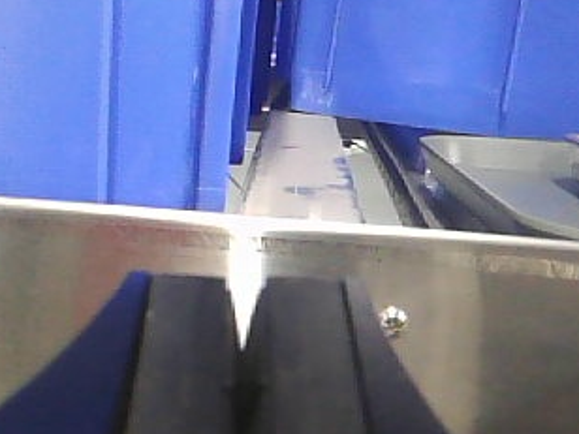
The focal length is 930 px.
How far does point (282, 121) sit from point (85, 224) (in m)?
0.234

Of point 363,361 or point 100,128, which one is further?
point 100,128

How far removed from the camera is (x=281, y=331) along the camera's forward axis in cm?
10.3

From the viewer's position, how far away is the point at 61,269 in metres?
0.267

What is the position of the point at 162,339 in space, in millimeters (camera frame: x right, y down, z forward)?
(-14, 13, 102)

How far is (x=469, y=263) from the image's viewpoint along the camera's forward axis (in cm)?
26.1

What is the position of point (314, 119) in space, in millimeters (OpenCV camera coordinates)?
(14, -54, 509)

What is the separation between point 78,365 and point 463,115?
0.526 meters

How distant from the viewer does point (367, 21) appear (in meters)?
0.574

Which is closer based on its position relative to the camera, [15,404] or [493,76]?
[15,404]

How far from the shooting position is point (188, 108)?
292 millimetres

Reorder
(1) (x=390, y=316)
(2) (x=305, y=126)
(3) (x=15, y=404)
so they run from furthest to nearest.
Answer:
1. (2) (x=305, y=126)
2. (1) (x=390, y=316)
3. (3) (x=15, y=404)

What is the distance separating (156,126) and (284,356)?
0.662 feet

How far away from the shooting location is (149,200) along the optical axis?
11.54 inches

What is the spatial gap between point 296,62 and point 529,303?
34.8cm

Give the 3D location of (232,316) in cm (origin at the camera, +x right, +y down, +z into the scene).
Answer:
(-0.7, 1.1, 10.9)

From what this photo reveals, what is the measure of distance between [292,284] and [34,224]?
6.63 inches

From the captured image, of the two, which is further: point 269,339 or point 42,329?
point 42,329

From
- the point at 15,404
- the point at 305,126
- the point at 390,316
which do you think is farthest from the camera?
the point at 305,126

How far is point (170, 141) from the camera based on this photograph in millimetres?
292

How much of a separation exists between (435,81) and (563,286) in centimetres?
34.6

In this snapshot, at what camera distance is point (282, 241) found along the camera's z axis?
265 mm

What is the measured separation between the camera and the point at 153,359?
9.8 cm
